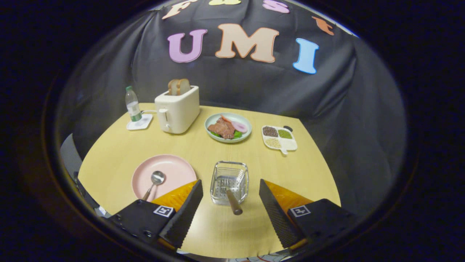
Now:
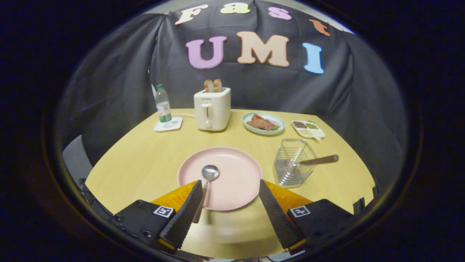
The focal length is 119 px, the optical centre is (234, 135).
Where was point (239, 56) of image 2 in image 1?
[217, 50]
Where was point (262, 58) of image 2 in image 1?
[243, 53]
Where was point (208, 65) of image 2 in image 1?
[187, 59]
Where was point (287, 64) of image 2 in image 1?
[272, 60]
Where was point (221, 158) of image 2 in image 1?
[168, 165]
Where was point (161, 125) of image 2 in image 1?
[132, 123]
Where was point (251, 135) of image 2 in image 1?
[210, 141]
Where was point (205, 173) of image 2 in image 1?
[153, 178]
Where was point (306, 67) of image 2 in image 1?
[295, 64]
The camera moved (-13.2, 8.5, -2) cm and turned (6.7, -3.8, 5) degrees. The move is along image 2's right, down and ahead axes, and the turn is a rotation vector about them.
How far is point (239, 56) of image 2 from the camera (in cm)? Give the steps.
Same point in image 1: (217, 50)
Lens distortion: too large to triangulate
Estimated depth ≈ 60.1 cm
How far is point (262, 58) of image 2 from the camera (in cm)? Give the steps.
Same point in image 1: (243, 53)
Lens distortion: too large to triangulate
Estimated depth ≈ 59.7 cm
